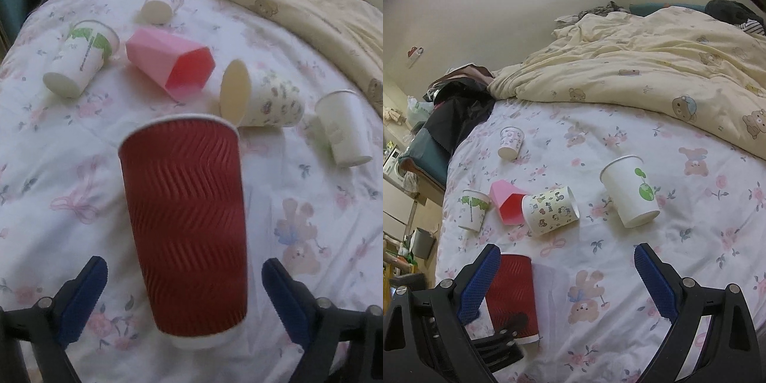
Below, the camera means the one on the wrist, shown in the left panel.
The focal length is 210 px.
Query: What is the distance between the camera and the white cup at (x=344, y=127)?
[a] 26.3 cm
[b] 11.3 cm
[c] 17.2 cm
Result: [c]
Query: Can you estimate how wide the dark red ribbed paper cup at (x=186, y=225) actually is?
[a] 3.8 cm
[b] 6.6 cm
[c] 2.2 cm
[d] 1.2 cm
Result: [b]
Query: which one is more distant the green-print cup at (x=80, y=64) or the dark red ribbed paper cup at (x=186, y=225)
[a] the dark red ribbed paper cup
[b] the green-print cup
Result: [b]
